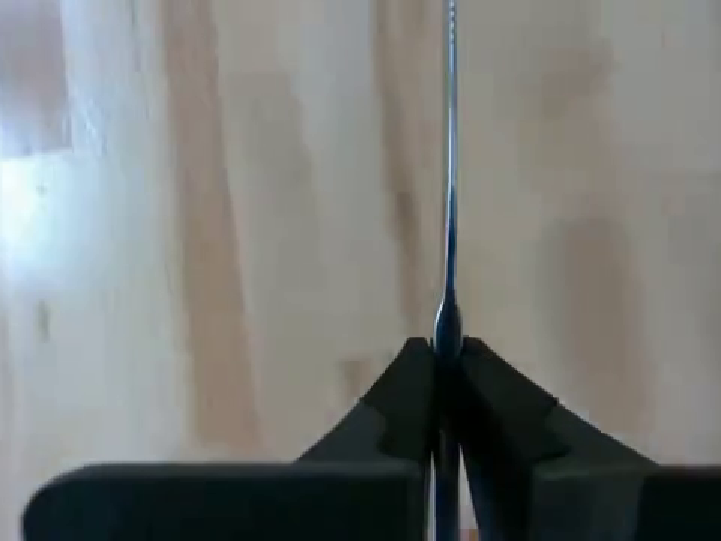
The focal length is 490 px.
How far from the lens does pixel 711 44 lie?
0.645 ft

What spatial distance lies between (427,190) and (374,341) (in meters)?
0.07

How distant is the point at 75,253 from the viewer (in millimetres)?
259

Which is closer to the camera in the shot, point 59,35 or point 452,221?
point 452,221

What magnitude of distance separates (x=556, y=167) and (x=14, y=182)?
27.5 cm

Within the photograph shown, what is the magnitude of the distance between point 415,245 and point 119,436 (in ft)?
0.56

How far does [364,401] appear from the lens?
0.07 m

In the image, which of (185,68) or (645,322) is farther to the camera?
(185,68)

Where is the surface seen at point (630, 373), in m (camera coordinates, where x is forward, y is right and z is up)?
(0.195, 0.114, -0.043)

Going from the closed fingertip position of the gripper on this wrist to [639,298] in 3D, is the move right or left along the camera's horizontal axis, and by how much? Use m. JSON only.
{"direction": "right", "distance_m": 0.099}

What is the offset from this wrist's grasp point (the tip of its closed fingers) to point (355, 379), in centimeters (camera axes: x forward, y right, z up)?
(11.3, -2.1, -2.9)

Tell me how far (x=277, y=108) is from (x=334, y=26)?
0.158 ft

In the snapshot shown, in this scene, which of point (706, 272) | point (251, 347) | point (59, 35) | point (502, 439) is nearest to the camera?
point (502, 439)

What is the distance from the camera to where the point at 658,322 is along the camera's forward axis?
194mm

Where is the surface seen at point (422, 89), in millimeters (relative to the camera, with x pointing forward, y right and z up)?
(224, 29, 84)

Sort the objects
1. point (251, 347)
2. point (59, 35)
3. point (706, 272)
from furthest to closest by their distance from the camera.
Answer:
point (59, 35), point (251, 347), point (706, 272)

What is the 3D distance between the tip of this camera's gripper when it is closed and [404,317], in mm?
110

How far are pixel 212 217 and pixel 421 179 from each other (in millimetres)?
103

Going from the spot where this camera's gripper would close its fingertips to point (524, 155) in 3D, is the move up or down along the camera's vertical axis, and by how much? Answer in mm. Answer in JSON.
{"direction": "up", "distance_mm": 71}

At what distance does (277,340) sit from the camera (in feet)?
0.76

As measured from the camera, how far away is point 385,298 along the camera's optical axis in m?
0.22

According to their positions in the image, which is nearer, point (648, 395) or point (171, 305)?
point (648, 395)

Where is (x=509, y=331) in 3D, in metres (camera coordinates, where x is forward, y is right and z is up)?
(0.208, 0.065, -0.027)

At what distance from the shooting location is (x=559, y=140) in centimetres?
20.8

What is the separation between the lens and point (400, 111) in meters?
0.23

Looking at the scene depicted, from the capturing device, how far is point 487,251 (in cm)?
21.2

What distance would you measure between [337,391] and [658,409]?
0.454 ft
